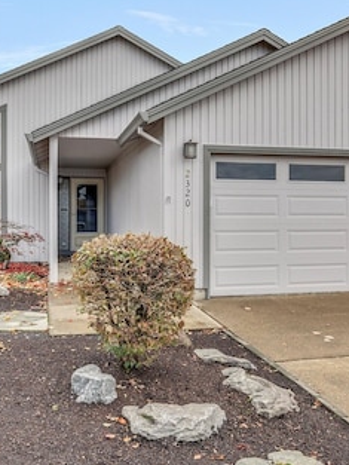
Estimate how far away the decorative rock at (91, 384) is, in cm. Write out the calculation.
Opposite edges: (70, 384), (117, 384)
True span ≈ 33.3 cm
Span in pixels = 117 − 70 = 47 px
Focal length ≈ 450 px
Distance from the camera = focal length × true span / span in pixels = 450 × 33.3 / 47 = 318.8 cm
